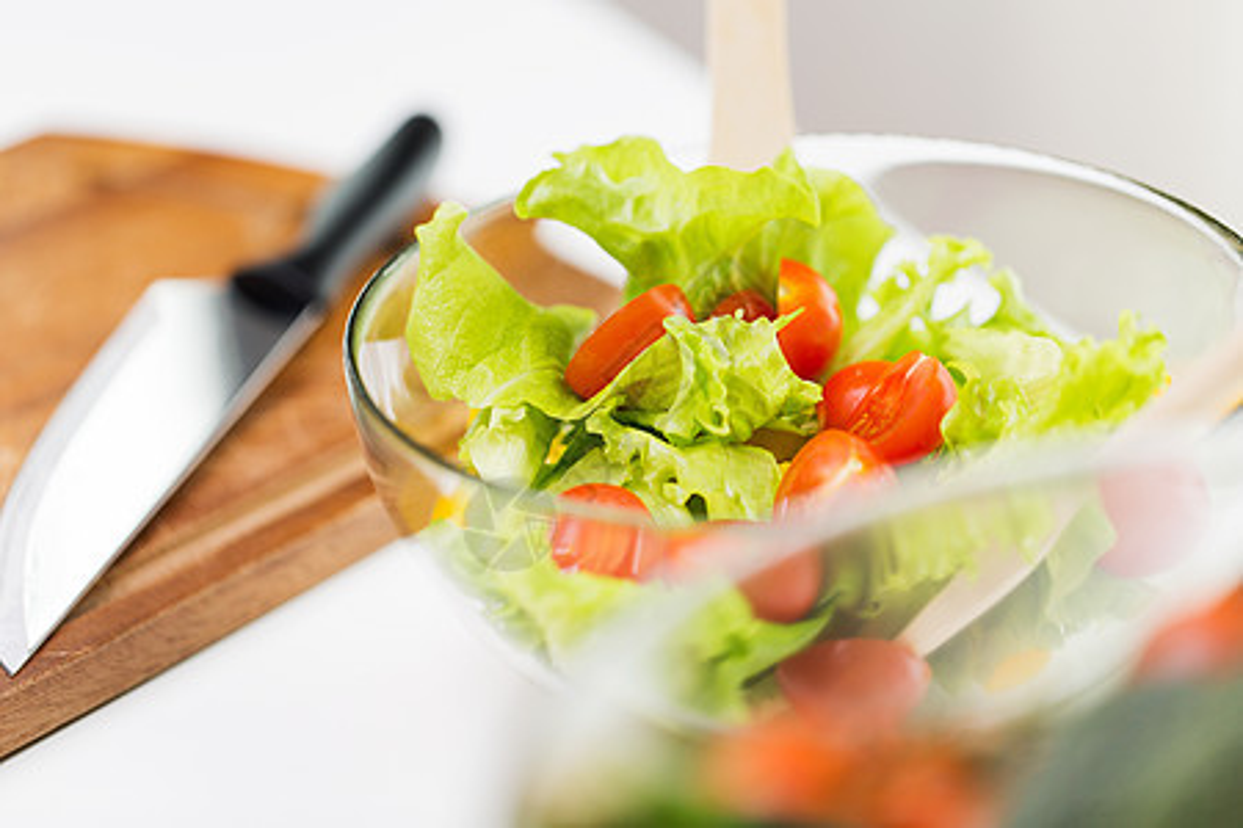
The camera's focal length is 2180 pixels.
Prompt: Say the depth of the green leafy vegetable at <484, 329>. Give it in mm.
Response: 653 mm.

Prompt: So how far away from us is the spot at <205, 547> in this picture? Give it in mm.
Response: 735 mm.

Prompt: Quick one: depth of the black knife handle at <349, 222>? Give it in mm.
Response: 911 mm.

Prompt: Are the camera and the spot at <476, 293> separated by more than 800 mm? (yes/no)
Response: No.

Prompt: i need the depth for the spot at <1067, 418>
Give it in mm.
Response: 577 mm.

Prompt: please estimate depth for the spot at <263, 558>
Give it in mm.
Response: 721 mm.

